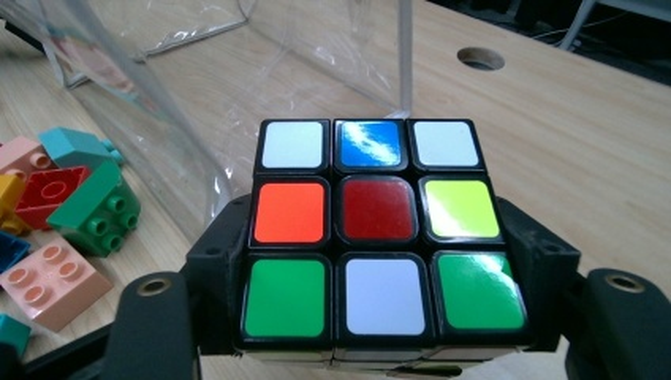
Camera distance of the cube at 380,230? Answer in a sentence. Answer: The camera sees the cube at 380,230 at a depth of 0.077 m.
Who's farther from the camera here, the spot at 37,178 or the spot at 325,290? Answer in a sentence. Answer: Checking the spot at 37,178 against the spot at 325,290, the farther from the camera turns out to be the spot at 37,178.
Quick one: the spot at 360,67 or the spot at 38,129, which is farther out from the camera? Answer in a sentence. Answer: Checking the spot at 38,129 against the spot at 360,67, the farther from the camera turns out to be the spot at 360,67.
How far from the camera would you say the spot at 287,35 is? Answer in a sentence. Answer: In camera coordinates, the spot at 287,35 has a depth of 0.383 m.
